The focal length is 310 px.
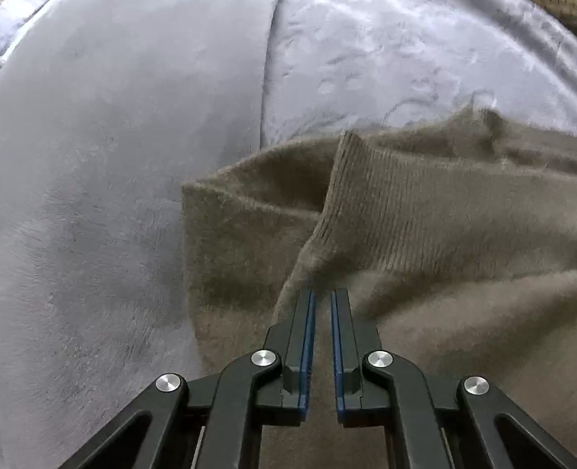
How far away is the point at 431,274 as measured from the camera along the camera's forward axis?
0.504 ft

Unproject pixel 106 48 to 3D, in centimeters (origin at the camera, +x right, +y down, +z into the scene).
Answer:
(-17.4, -16.5, 21.0)

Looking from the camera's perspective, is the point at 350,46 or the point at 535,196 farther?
the point at 350,46

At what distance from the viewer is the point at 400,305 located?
15.1cm

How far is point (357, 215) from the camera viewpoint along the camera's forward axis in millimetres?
159

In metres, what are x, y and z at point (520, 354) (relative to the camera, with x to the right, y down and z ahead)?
(0.130, 0.072, 0.131)

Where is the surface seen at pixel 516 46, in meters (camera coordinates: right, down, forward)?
(0.225, -0.189, 0.204)

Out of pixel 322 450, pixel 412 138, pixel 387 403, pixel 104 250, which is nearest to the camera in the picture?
pixel 387 403

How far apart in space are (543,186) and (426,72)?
12.8 cm

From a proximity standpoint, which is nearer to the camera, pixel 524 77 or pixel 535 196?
pixel 535 196

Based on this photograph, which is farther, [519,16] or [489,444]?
[519,16]

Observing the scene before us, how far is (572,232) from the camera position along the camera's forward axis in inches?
5.82

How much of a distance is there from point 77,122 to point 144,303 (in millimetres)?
148

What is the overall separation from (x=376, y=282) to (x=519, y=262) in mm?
95

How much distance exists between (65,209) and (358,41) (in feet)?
0.858

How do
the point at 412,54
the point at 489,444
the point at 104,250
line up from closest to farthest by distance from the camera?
the point at 489,444 → the point at 104,250 → the point at 412,54

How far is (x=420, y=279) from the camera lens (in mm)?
153

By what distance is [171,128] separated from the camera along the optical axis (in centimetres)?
18.5

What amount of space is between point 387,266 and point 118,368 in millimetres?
156

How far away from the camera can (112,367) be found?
0.138 m

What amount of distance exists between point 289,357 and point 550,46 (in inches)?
14.42

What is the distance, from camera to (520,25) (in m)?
0.198

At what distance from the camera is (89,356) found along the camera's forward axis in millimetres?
137
